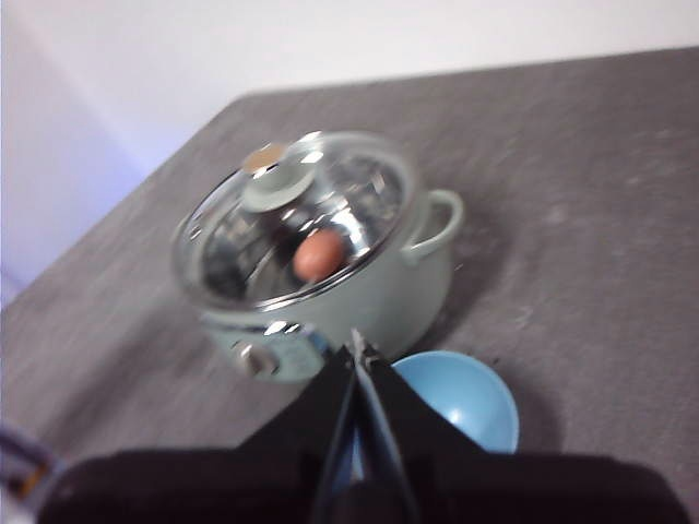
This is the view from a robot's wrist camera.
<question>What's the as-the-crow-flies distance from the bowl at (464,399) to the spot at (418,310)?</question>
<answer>Roughly 3.2 inches</answer>
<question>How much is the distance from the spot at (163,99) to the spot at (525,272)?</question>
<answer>Roughly 41.4 inches</answer>
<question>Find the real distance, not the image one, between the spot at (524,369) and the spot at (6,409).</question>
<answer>Roughly 24.3 inches</answer>
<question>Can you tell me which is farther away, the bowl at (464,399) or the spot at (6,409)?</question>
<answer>The spot at (6,409)</answer>
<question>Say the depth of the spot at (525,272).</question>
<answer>Roughly 19.0 inches</answer>
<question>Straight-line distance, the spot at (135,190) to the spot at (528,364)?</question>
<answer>Roughly 31.5 inches</answer>
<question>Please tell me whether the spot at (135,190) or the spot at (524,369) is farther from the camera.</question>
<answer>The spot at (135,190)</answer>
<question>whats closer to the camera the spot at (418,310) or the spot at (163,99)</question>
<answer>The spot at (418,310)</answer>
